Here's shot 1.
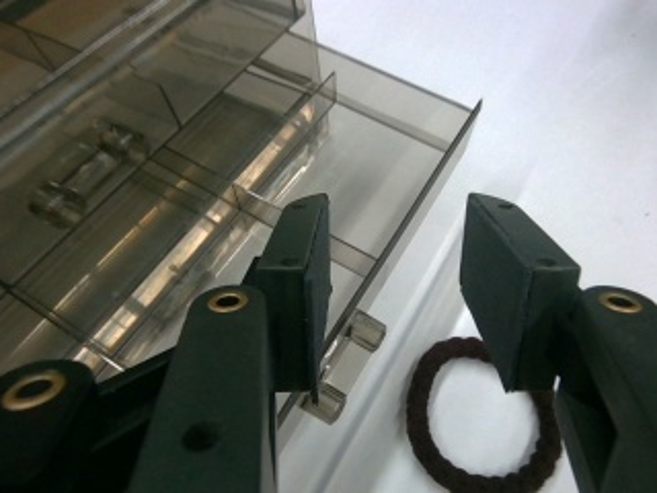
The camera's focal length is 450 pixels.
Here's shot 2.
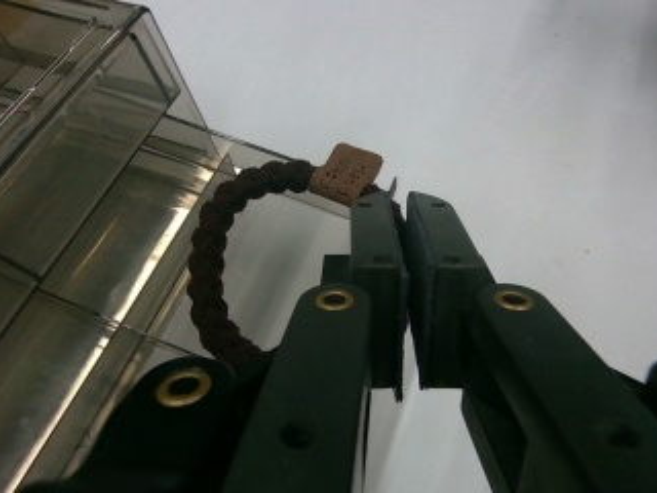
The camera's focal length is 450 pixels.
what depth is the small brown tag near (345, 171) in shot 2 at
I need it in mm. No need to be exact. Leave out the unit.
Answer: 104
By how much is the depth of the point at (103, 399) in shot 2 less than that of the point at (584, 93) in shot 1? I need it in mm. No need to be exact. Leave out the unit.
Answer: 76
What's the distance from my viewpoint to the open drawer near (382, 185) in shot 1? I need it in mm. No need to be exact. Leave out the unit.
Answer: 229
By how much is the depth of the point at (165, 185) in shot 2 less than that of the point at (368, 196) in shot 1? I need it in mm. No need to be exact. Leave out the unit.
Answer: 52
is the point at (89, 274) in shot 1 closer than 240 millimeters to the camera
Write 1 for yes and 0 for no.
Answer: 1
